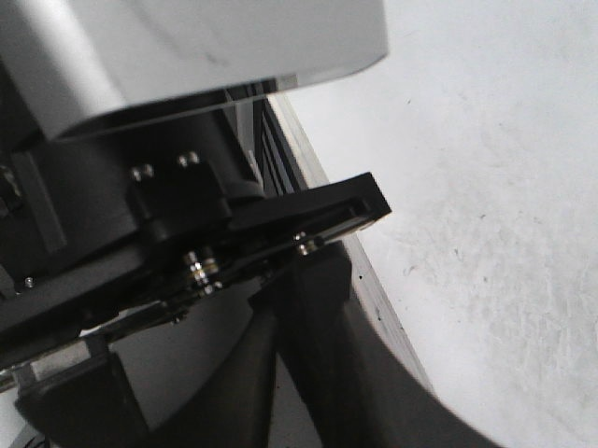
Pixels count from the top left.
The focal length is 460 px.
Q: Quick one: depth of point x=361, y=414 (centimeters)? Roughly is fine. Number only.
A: 8
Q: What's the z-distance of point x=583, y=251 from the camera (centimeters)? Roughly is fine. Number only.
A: 24
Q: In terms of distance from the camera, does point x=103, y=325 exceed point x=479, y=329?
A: no
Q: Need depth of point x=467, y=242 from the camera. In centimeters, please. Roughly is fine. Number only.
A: 29
